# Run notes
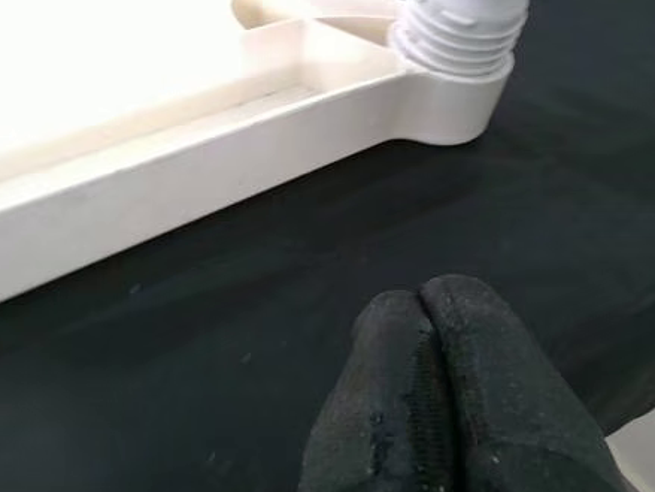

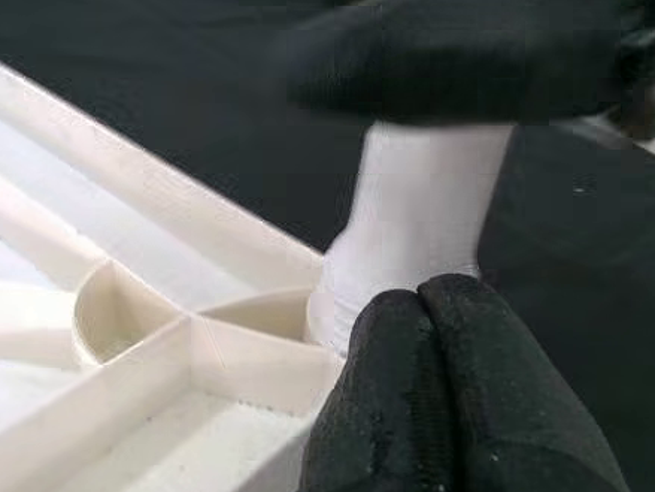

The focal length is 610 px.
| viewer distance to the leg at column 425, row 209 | 172 mm. |
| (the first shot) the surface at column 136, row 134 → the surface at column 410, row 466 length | 224 mm. |
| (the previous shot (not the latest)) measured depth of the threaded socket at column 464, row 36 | 237 mm. |
